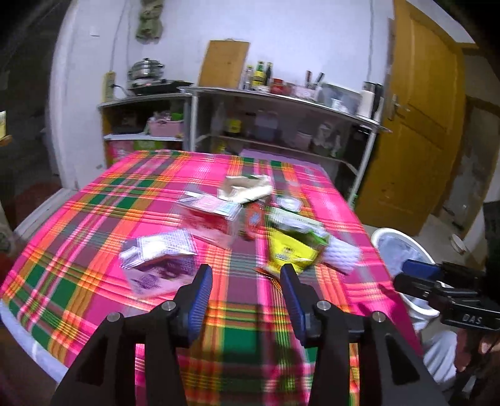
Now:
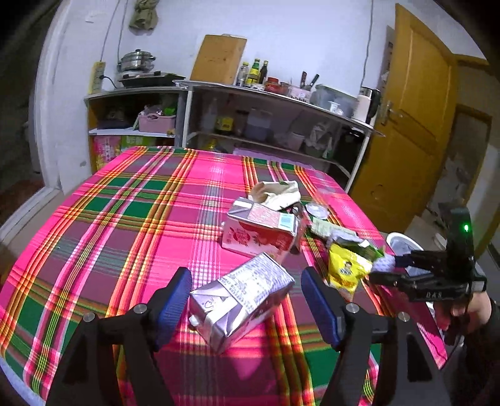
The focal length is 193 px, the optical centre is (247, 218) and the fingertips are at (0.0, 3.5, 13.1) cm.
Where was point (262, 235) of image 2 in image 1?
[206, 220]
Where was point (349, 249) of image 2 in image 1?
[290, 236]
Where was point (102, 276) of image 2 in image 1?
[89, 249]
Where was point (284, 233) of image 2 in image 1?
[222, 217]
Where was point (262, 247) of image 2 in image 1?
[209, 231]
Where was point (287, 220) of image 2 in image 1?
[229, 207]
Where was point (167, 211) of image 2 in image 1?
[149, 204]
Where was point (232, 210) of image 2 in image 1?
[182, 199]
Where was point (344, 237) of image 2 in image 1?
[292, 224]
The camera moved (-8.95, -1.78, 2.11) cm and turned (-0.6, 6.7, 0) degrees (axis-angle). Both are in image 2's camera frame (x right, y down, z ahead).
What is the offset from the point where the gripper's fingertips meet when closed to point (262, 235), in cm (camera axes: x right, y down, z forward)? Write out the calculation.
In image 1: (206, 220)
Lens distortion: small
Corrected for the turn = (206, 220) rotated by (0.6, -6.7, 0) degrees = (182, 218)
Shift in x = 182 − 262 = -80 px
Pixels from centre = 182 − 247 = -65 px
Depth = (focal length × move right − pixels from centre × move ahead) ÷ shift = (193 × (-8.95) − (-65) × 2.11) ÷ (-80) = (-1727.35 − (-137.15)) ÷ (-80) = -1590.2 ÷ (-80) = 19.9 cm
Right of the camera = (x − centre x) × depth ÷ focal length = (262 − 247) × 19.9 ÷ 193 = 1.5 cm
Down from the camera = (y − centre y) × depth ÷ focal length = (235 − 218) × 19.9 ÷ 193 = 1.8 cm
From the fingertips = (right, down, depth) − fingertips = (1.5, 1.8, 19.9) − (0.0, 3.5, 13.1) = (1.5, -1.7, 6.8) cm
Would the fingertips close on that exact spot? no
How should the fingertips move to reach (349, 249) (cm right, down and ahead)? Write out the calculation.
In image 1: (290, 236)
Lens distortion: too large to triangulate
Depth by eye ≈ 19.9 cm
Right of the camera ≈ 11.8 cm
Down from the camera ≈ 3.6 cm
From the fingertips = (right, down, depth) − fingertips = (11.8, 3.6, 19.9) − (0.0, 3.5, 13.1) = (11.8, 0.1, 6.8) cm
Would the fingertips close on that exact spot? no
